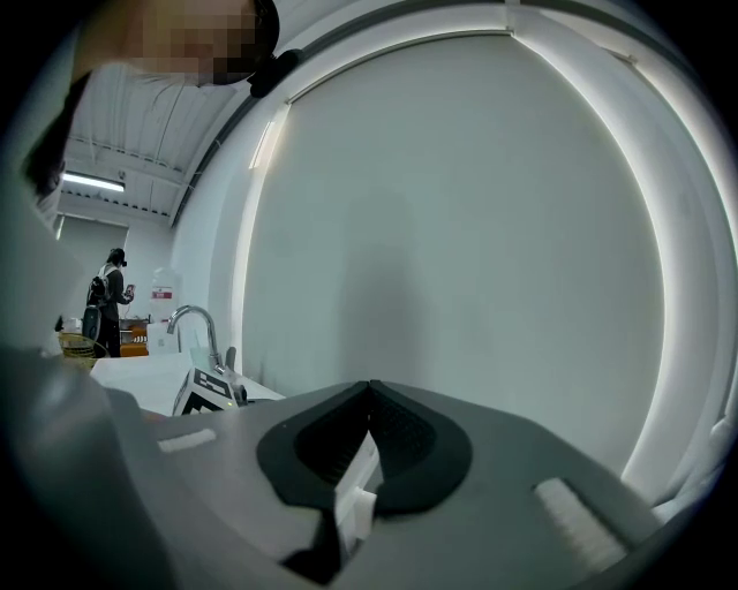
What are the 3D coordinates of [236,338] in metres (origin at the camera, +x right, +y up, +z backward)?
(-0.635, -0.205, -0.701)

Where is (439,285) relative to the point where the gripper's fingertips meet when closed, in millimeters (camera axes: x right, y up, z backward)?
(161, 75, -264)

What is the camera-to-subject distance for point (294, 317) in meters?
0.56

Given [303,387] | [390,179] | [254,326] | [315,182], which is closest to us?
[390,179]

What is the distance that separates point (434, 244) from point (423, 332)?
0.20 metres

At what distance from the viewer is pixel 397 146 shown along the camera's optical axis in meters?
0.44

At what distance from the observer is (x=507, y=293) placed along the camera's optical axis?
1.010ft

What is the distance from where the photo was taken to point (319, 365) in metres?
0.49

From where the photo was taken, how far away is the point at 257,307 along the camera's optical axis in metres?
0.67

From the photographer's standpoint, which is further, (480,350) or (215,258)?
(215,258)

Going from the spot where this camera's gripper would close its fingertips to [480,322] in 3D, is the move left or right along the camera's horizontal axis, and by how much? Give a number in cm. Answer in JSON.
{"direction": "right", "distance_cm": 23.7}

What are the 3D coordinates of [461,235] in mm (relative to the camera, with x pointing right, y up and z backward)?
(206, 134, -355)

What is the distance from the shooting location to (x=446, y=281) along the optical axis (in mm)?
364

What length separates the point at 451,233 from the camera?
0.37m

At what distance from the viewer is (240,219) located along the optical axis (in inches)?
28.18

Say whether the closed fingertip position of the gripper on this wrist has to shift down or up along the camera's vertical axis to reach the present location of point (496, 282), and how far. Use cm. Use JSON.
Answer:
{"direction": "up", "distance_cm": 7.9}

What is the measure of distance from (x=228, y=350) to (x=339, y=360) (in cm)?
33.0

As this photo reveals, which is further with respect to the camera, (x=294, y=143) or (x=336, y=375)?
(x=294, y=143)

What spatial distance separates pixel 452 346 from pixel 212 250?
3.197ft

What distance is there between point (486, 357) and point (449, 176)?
43.9cm

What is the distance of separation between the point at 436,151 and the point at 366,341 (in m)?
0.56

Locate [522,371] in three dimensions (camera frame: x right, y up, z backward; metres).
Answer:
(0.321, -0.161, -0.280)

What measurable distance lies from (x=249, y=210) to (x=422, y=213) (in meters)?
0.87

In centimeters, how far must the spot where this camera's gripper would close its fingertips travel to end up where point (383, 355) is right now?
32.0

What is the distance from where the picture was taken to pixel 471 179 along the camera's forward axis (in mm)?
349

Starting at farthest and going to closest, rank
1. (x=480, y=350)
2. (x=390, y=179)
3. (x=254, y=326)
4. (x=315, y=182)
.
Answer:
1. (x=254, y=326)
2. (x=315, y=182)
3. (x=390, y=179)
4. (x=480, y=350)

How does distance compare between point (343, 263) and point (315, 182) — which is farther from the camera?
point (315, 182)
